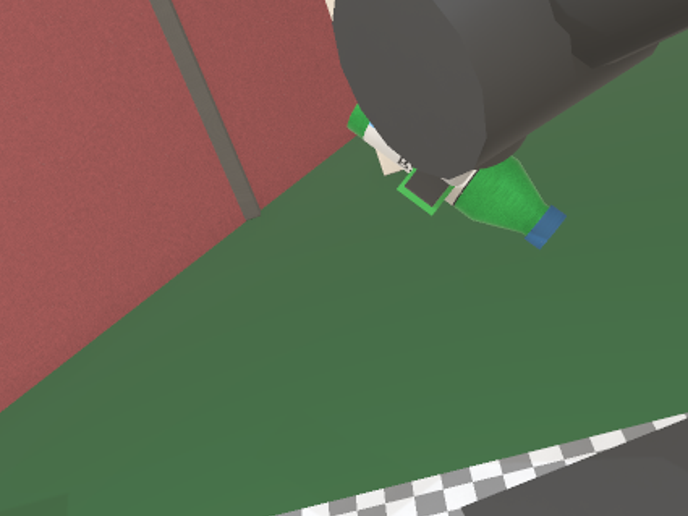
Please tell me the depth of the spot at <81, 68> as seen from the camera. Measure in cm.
around 274 cm

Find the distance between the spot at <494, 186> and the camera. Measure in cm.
around 61 cm

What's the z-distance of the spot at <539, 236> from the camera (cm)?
around 62 cm

